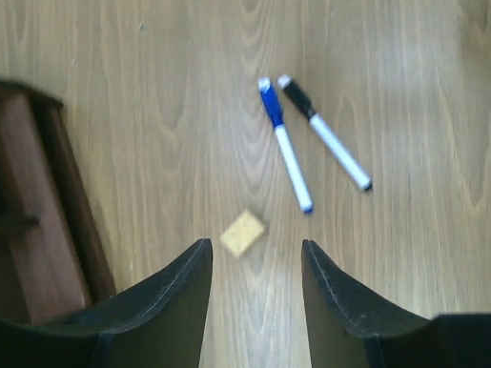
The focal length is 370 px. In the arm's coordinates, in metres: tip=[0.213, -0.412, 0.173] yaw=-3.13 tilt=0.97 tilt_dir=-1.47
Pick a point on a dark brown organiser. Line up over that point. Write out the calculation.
Dark brown organiser: pixel (35, 260)
Spot straight below the gripper: (288, 240)
Offset right in the image ≈ -0.183 m
Offset up in the image ≈ -0.013 m
Image right, in the arm's axes = (cos(yaw), sin(yaw)) = (cos(-3.13), sin(-3.13)) = (-1.000, -0.012)
Image up, in the arm's axes = (-sin(yaw), cos(yaw)) = (0.012, -1.000)
Move = offset right × image right + offset up × image up = -0.183 × (-1.000, -0.012) + (-0.013) × (0.012, -1.000) = (0.183, 0.015) m
Target = tip + move = (0.213, -0.412) + (0.183, 0.015) = (0.396, -0.397) m
Length of the move = √(0.183² + 0.015²) = 0.184 m
Already lined up (within 0.02 m)? 0.184 ≥ 0.02, so no
